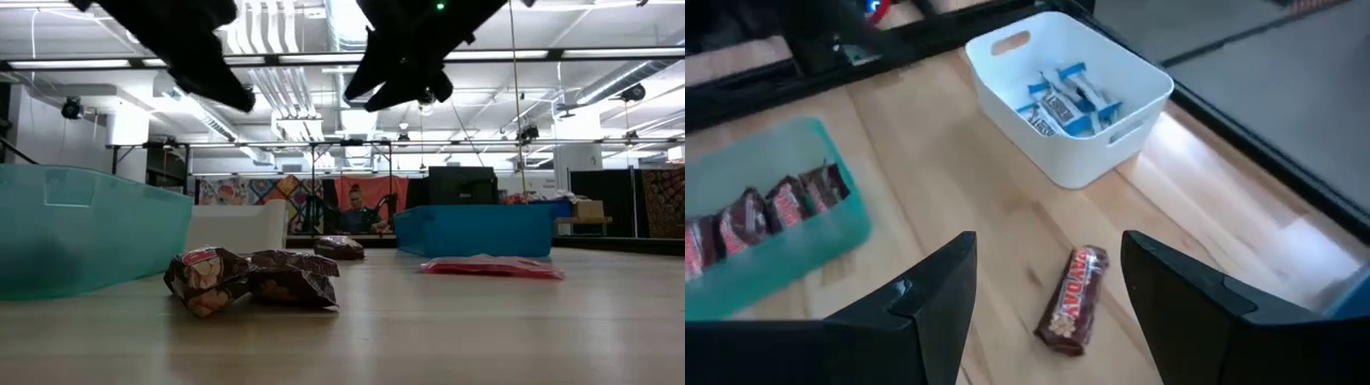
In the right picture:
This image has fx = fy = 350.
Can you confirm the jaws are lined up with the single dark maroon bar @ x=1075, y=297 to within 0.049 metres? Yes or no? no
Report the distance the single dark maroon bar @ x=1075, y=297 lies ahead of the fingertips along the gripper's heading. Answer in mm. 122 millimetres more.
